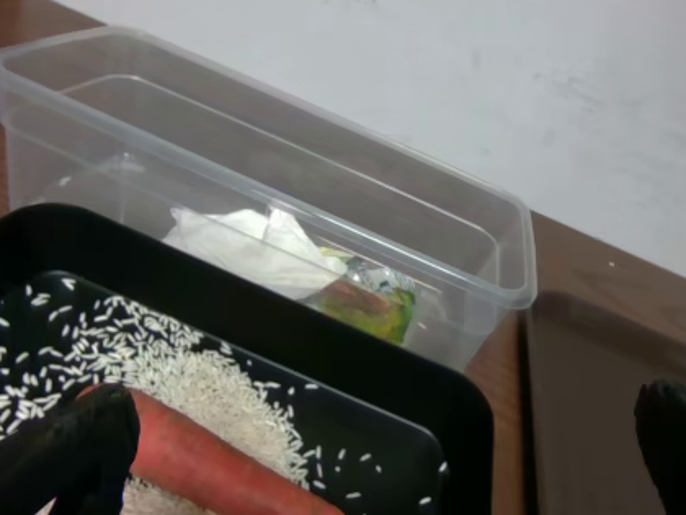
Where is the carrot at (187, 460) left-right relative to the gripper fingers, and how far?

Left by 8.1 cm.

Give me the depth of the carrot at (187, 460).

About 21.3 cm.

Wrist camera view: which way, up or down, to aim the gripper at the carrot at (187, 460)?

Down.

